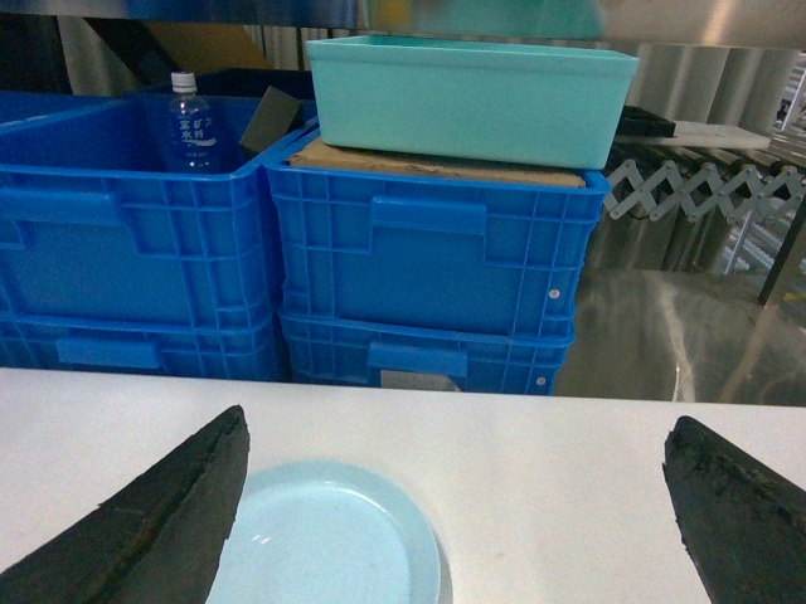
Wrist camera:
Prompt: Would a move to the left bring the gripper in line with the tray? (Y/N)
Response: Y

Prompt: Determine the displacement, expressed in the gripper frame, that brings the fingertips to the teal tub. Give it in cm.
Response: right 4 cm; up 1 cm; forward 45 cm

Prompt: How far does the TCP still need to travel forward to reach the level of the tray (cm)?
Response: around 15 cm

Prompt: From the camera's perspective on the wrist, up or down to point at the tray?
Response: down

